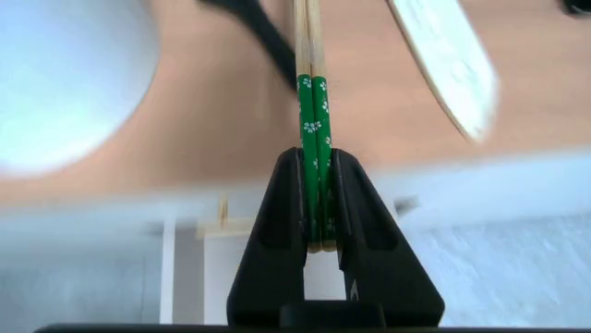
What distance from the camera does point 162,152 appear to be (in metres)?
0.239

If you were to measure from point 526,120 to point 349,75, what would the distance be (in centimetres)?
15.0

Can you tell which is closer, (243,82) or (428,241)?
(243,82)

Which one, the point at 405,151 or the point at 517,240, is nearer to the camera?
the point at 405,151

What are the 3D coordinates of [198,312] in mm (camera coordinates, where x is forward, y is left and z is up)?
(513, 165, -251)

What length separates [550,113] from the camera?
9.75 inches

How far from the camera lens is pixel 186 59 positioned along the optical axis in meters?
0.266

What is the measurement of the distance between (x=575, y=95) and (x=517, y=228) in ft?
2.871

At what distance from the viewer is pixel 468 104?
0.814 ft

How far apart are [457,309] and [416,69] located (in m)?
0.883

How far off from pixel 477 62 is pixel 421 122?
0.085 meters

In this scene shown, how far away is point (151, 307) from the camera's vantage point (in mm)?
921

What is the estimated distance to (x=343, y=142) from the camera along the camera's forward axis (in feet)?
0.784

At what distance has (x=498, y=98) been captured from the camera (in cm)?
25.2

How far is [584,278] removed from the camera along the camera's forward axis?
2.942ft

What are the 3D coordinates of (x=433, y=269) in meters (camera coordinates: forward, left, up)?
(0.918, -0.427, -0.319)

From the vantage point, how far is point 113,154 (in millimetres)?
237

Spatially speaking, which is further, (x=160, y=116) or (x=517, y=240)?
(x=517, y=240)

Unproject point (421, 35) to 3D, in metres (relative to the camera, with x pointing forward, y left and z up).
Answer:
(0.265, -0.113, 0.115)

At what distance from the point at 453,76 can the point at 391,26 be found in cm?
7.6

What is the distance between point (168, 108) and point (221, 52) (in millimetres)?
70
